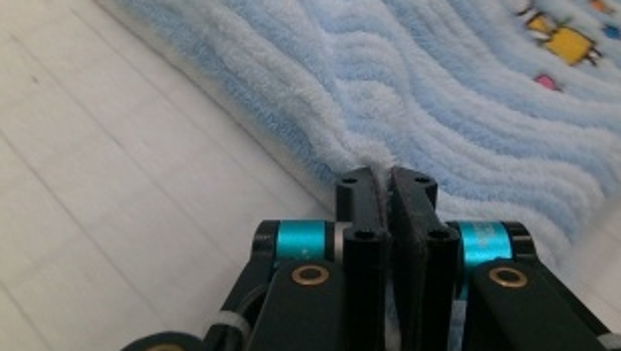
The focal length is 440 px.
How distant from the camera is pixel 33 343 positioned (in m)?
0.096

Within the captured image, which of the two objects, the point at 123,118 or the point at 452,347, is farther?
the point at 123,118

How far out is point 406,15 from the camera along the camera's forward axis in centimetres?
15.3

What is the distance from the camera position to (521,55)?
15.7 centimetres

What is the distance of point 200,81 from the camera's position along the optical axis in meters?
0.138

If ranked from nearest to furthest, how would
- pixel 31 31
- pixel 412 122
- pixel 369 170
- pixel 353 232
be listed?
pixel 353 232 → pixel 369 170 → pixel 412 122 → pixel 31 31

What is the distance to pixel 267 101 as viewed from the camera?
130 mm

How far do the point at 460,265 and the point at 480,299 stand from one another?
0.012 m

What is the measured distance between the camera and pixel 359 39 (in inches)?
5.51

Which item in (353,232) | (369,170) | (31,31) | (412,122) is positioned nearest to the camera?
(353,232)

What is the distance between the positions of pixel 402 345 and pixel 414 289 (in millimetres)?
14

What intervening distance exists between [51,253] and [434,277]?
8.9 cm

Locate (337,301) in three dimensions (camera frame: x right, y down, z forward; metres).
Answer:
(0.004, 0.018, 0.064)

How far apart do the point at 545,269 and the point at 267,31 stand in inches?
3.99

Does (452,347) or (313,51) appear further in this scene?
(313,51)

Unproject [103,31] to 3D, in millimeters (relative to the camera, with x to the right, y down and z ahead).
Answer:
(-67, -47, 147)

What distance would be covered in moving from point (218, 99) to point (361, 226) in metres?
0.074

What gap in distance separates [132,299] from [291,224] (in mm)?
45

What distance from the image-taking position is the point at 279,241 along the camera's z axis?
0.270 feet

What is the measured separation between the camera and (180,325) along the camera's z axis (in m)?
0.100

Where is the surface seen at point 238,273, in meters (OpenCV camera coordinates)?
(-0.017, 0.024, 0.107)

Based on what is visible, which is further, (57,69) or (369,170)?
(57,69)

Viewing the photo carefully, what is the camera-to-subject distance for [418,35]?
151 mm
